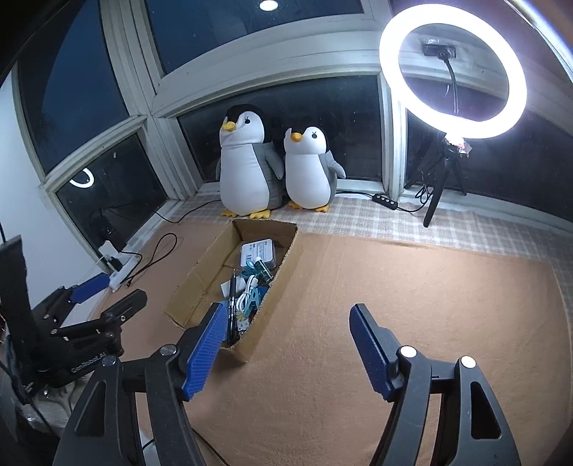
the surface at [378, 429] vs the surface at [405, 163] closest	surface at [378, 429]
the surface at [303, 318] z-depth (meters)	0.354
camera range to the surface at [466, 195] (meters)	0.446
